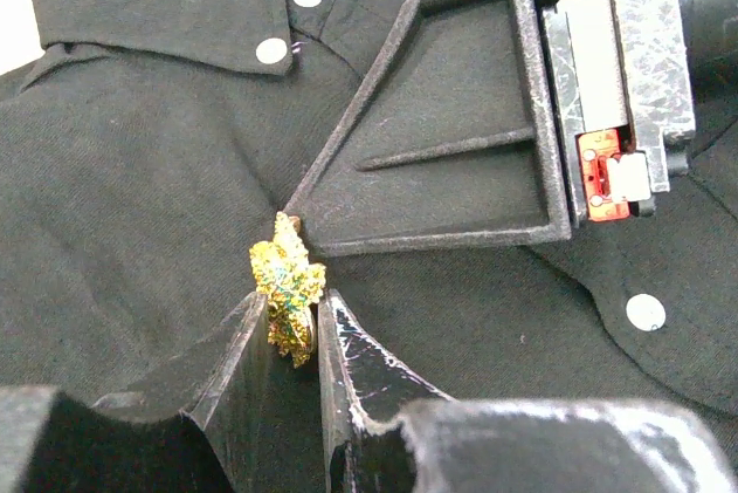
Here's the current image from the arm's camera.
To reach the horizontal middle of the picture, the collar @ (156, 7) must slide right.
The answer for where the golden leaf brooch @ (288, 283) is vertically in the image relative to the collar @ (156, 7) is down.
Taking the golden leaf brooch @ (288, 283) as reference, the collar @ (156, 7) appears on the left side in the photo.
